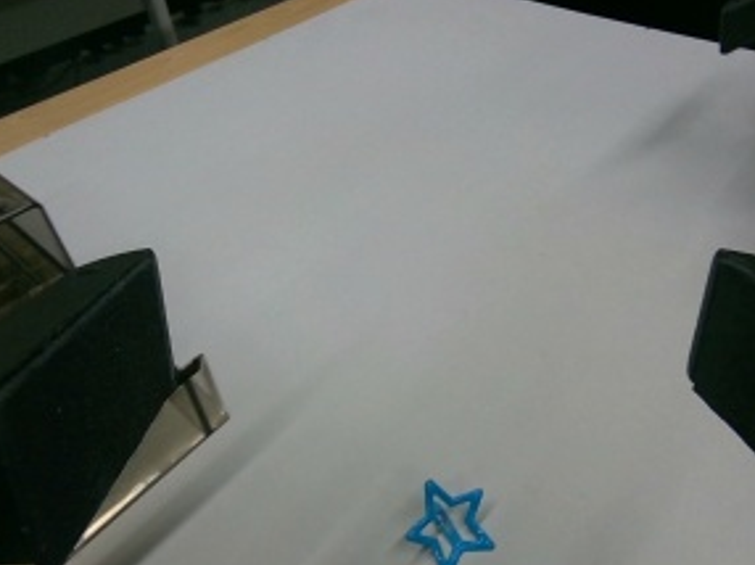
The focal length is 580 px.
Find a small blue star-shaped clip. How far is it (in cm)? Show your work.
Pixel: (439, 502)
Endpoints: (414, 526), (489, 538)
Size in pixels = √((489 - 414)² + (538 - 526)²) = 76 px
True size ≈ 2.7 cm
Depth = focal length · true size / size in pixels = 580 · 2.7 / 76 = 20.6 cm
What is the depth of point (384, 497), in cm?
21.1
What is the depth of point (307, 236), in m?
0.319
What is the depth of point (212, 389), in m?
0.148
